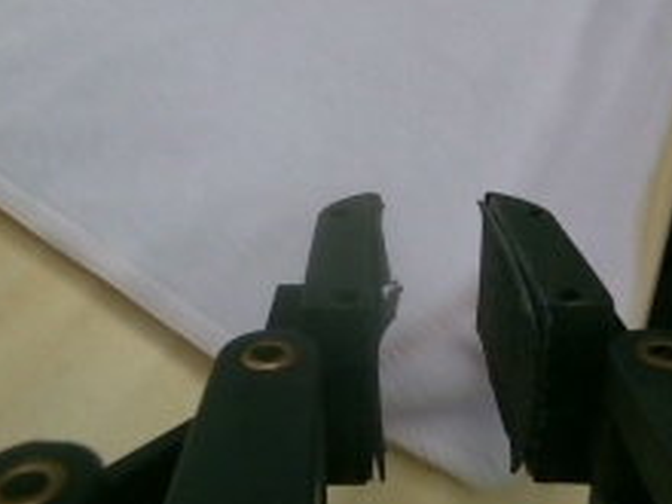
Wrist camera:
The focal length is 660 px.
Depth reading at the spot at <13, 261>?
0.164 m

Depth reading at the spot at <215, 62>?
0.218 m

Depth reading at the spot at <29, 218>?
0.171 m

Depth reading at the spot at <490, 484>?
0.157 m

Depth reading at the spot at <343, 19>?
0.246 m

Depth reading at the spot at <236, 319>?
0.168 m

From this vantage point, how far off is the spot at <215, 96>?
0.209 m

